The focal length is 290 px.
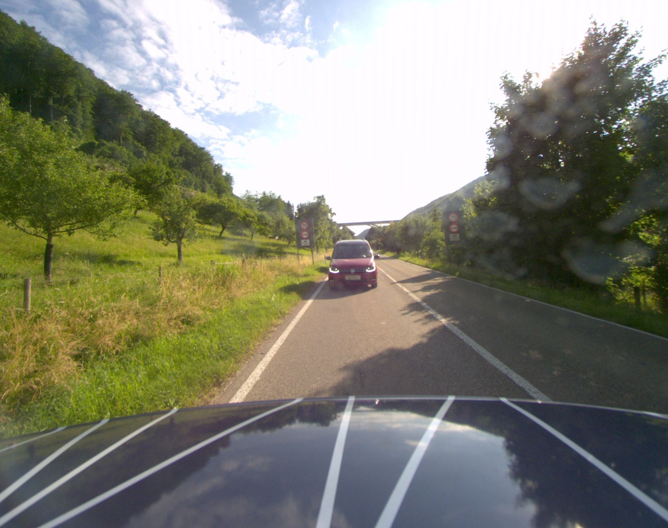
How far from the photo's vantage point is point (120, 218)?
1027 cm

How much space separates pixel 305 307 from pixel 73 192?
7.21 metres

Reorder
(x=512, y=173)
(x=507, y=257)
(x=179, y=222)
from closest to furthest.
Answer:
(x=512, y=173), (x=507, y=257), (x=179, y=222)

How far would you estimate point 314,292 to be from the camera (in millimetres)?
10939

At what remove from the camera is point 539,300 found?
7445 mm

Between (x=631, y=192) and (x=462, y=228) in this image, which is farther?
(x=462, y=228)

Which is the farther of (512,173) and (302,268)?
(302,268)

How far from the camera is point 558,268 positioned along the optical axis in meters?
11.6

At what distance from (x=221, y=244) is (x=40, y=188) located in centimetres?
2857

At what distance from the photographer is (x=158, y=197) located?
1484 inches

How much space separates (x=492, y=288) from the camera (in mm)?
9819

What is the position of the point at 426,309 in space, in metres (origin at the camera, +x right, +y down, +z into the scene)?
(2.37, 1.13, 7.34)

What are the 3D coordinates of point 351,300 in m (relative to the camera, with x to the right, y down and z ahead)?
(0.59, 1.08, 8.92)

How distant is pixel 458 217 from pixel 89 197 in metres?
16.4

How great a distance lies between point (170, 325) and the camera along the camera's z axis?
5658 millimetres

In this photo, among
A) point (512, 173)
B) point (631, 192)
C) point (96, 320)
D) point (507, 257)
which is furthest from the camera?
point (507, 257)

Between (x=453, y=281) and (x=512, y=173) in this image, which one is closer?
(x=512, y=173)

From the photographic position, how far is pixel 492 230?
1090cm

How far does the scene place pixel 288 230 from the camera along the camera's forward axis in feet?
161

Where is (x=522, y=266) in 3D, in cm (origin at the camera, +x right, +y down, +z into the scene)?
(783, 10, 1170)

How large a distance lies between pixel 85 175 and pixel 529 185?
14144 mm

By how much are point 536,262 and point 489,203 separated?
9.33 feet

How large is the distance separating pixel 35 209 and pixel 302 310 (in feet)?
26.0
